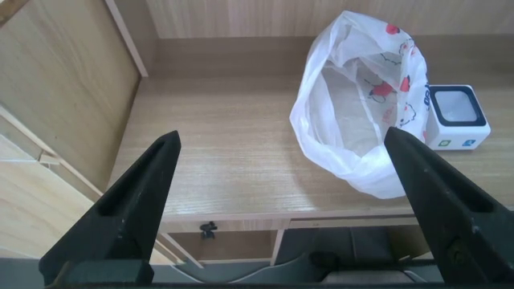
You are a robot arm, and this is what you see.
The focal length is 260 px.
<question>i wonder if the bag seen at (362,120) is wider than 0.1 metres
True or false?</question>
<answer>true</answer>
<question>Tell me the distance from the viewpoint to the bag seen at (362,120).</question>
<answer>53.2 centimetres</answer>
